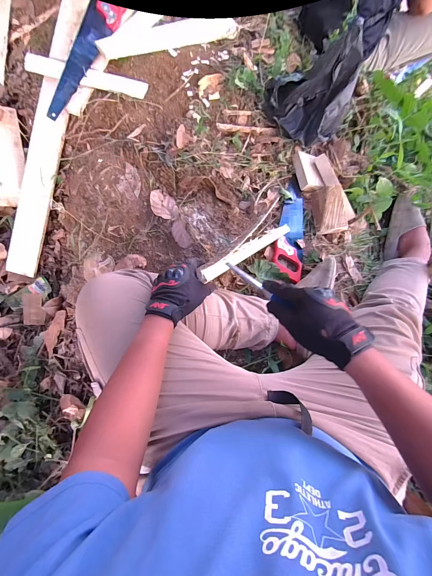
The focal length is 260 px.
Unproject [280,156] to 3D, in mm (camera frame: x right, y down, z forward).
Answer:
(217, -445, 894)

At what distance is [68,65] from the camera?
0.783 meters

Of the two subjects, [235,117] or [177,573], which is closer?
[177,573]

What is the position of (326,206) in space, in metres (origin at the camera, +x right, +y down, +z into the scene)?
(0.344, -0.255, 0.823)

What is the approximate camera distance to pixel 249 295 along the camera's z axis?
68.9 centimetres

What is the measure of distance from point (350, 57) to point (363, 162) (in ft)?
1.032

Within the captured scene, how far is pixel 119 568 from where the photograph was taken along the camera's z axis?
7.10 inches

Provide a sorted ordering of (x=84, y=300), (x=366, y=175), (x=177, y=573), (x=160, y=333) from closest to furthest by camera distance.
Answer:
(x=177, y=573), (x=160, y=333), (x=84, y=300), (x=366, y=175)

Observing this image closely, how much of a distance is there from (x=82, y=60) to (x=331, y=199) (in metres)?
0.857

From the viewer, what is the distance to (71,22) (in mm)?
800

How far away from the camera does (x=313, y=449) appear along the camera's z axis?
33.6 centimetres

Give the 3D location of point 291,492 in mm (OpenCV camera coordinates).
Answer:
(71, 194, 250)

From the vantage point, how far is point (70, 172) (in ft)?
2.541

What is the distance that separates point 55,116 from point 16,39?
432 mm

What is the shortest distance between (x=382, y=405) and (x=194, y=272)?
1.175 feet

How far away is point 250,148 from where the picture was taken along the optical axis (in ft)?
2.860

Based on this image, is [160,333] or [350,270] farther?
[350,270]

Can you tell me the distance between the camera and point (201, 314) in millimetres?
552

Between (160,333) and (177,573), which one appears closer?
(177,573)

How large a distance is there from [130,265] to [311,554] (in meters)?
0.628

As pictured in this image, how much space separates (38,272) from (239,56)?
0.999 metres

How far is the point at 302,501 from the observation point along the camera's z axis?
24.2 cm

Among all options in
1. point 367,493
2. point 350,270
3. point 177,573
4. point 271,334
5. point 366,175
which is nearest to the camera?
point 177,573
